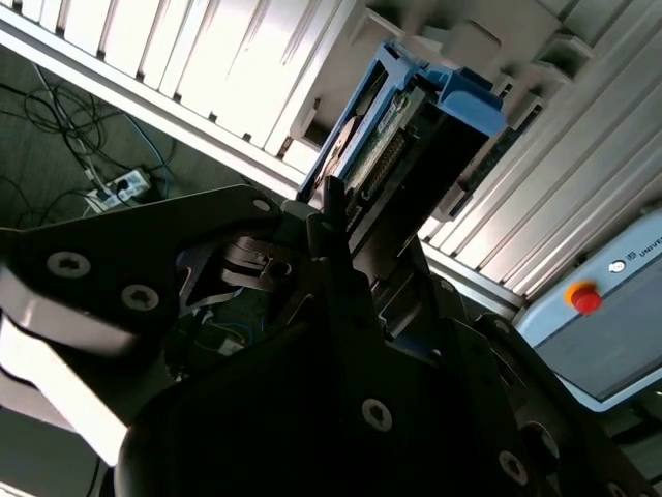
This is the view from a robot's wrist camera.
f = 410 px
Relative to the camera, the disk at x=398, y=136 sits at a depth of 0.127 meters.
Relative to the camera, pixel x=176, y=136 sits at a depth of 0.435 meters.
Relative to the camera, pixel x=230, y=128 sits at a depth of 0.432 meters.
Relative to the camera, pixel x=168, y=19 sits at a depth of 0.381 meters.
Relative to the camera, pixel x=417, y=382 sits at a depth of 0.083 meters.
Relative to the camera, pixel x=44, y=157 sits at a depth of 1.330 meters.
